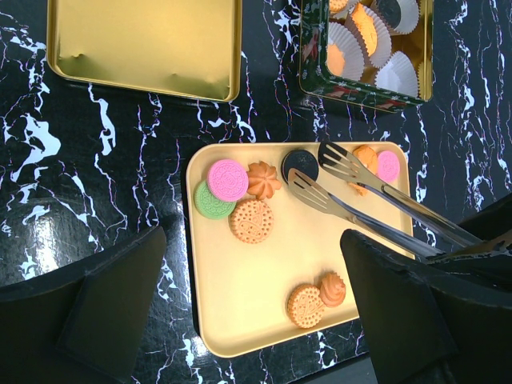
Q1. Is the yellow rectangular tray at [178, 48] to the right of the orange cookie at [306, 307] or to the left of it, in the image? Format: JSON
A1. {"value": "left"}

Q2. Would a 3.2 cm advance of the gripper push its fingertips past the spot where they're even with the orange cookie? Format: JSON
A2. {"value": false}

